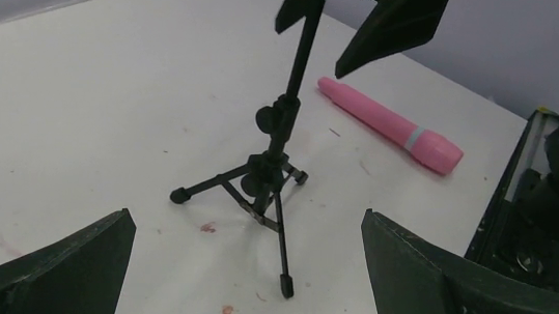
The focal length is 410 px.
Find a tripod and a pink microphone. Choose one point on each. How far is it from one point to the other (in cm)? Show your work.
Tripod: at (267, 171), depth ≈ 37.3 cm
Pink microphone: at (428, 146), depth ≈ 54.2 cm
Difference across the image ≈ 22.1 cm
Depth difference = 54.2 − 37.3 = 16.9 cm
Straight-line distance = √(difference across the image² + depth difference²) = √(22.1² + 16.9²) = 27.8 cm
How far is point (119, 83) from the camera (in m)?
0.562
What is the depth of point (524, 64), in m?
0.708
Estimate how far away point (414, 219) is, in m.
0.493
